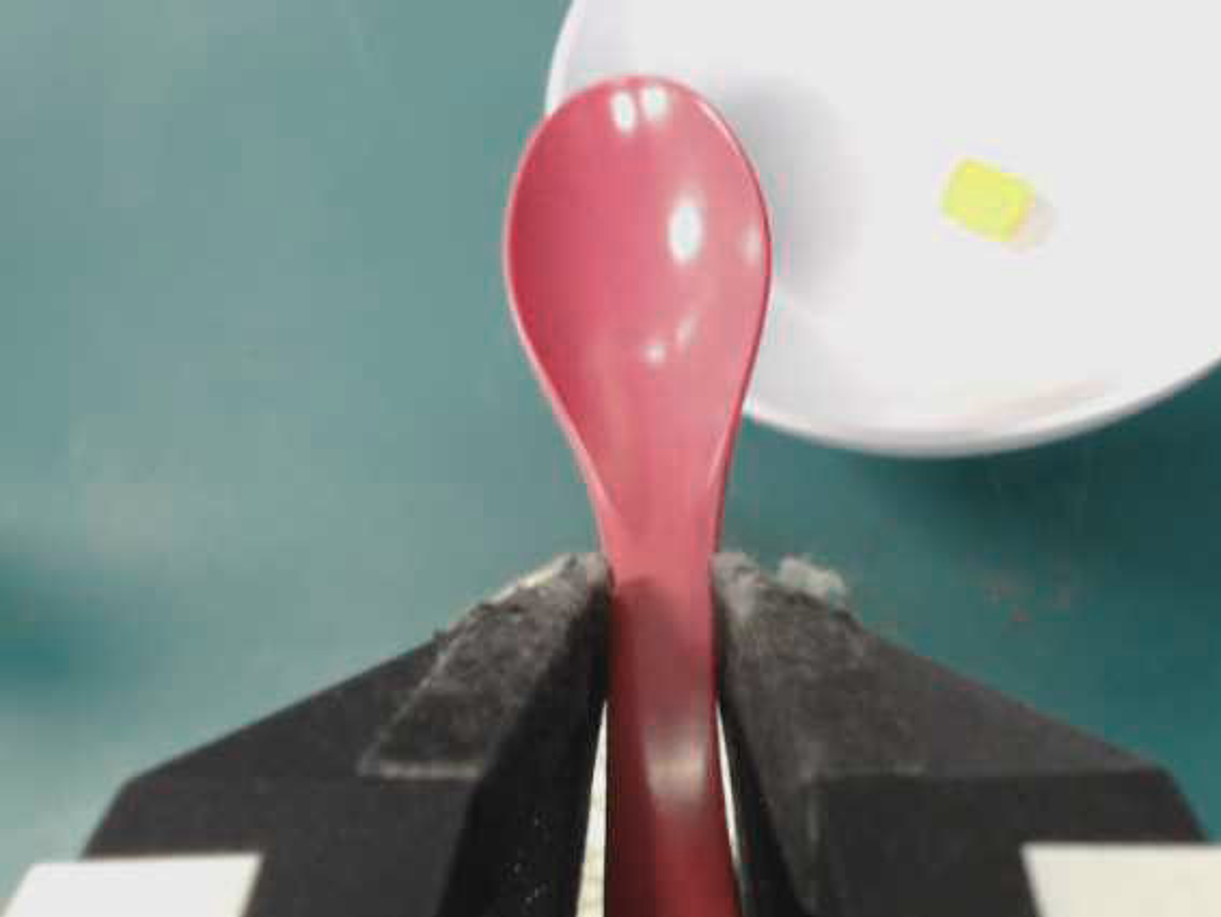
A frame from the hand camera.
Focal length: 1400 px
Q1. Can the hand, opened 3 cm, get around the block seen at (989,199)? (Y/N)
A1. Y.

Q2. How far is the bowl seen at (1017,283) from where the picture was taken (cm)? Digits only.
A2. 28.6

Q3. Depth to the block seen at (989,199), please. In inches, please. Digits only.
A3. 11.0

